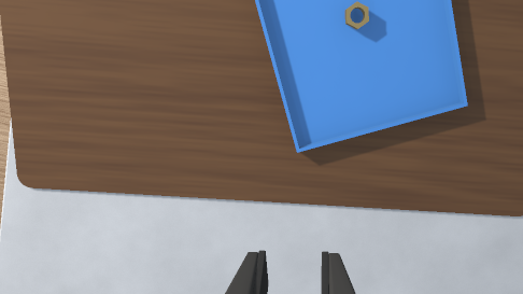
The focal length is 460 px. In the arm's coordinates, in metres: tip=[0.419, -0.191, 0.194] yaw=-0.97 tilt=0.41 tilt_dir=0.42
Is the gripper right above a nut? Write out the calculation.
Nut: pixel (363, 10)
Spot straight below the gripper: (286, 149)
Error right in the image: about 0.055 m
Error up in the image: about 0.102 m
Image right, in the arm's axes = (cos(yaw), sin(yaw)) = (cos(-0.97), sin(-0.97)) = (0.565, -0.825)
Image up, in the arm's axes = (-sin(yaw), cos(yaw)) = (0.825, 0.565)
Move = error right * image right + error up * image up = 0.055 * (0.565, -0.825) + 0.102 * (0.825, 0.565) = (0.115, 0.012) m
Goal = tip + move = (0.419, -0.191) + (0.115, 0.012) = (0.534, -0.179) m
Length of the move = sqrt(0.115^2 + 0.012^2) = 0.116 m
Lined up (within 0.02 m)? 0.116 >= 0.02, so no
